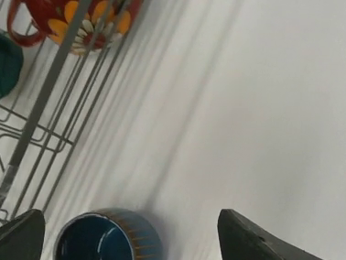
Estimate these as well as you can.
In this image, the depth of pixel (x=139, y=36) is roughly 37.7 cm.
Checking pixel (x=198, y=40) against pixel (x=335, y=167), the farther from the camera turns out to be pixel (x=198, y=40).
The distance from the camera to the small dark-blue handled cup seen at (x=107, y=258) is 31.9 cm.
